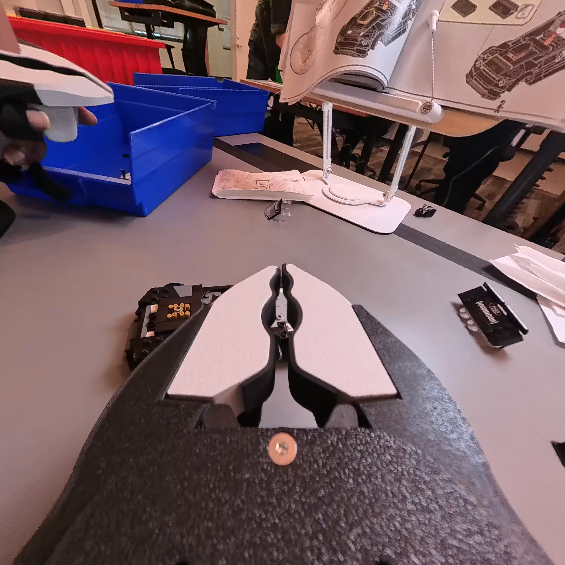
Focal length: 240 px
- Where along the depth axis is the spot at pixel (269, 143), counting from the camera?
- Roughly 0.654 metres.
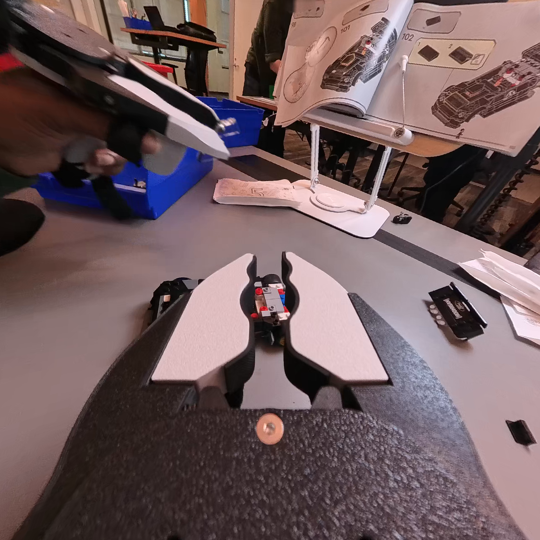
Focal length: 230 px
- Where along the depth axis is the spot at pixel (439, 338), counting from the camera?
- Roughly 0.250 metres.
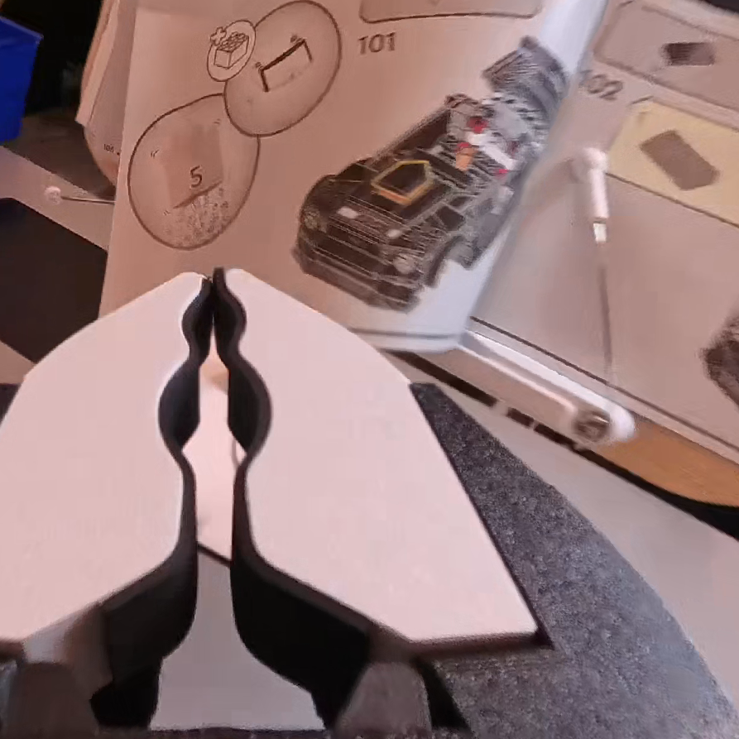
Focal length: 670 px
- Where along the depth axis is the spot at pixel (285, 171), counting from the camera?
- Roughly 0.216 metres.
